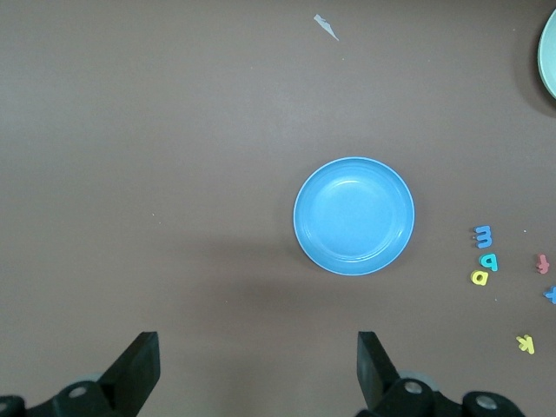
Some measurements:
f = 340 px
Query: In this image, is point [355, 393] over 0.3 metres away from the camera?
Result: Yes
